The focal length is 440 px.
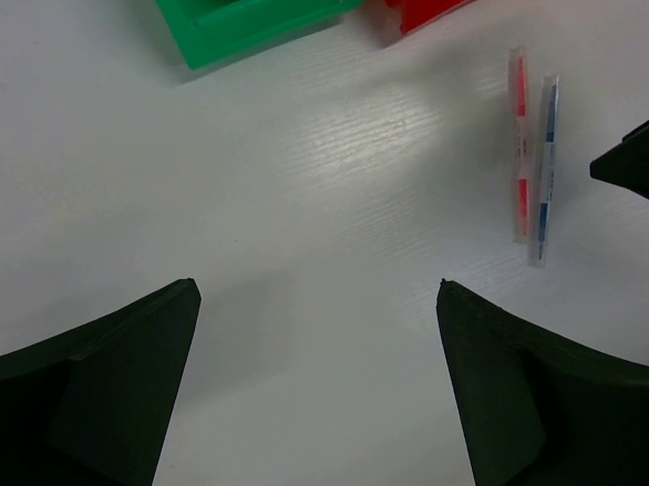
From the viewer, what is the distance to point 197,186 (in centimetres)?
30.1

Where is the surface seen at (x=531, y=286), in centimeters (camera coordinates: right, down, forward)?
(17.0, 3.6, 35.3)

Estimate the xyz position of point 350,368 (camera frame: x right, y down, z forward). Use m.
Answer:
(0.020, 0.096, 0.335)

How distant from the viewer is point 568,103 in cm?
34.1

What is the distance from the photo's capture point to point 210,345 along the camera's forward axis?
0.315 m

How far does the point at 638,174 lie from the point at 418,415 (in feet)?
0.771

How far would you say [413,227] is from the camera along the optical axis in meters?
0.330

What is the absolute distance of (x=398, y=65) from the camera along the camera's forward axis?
0.314m

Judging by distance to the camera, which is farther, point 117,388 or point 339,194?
point 339,194

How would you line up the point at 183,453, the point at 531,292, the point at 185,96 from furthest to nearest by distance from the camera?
the point at 531,292 → the point at 183,453 → the point at 185,96

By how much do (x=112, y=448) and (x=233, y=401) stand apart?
0.784 ft

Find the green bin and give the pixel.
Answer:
(251, 14)

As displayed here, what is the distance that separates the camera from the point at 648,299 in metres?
0.375

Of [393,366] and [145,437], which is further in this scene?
[393,366]

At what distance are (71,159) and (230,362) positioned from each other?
0.176m

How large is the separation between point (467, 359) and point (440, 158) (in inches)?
9.35

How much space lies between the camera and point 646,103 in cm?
35.3

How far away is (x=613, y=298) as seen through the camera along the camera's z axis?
369mm
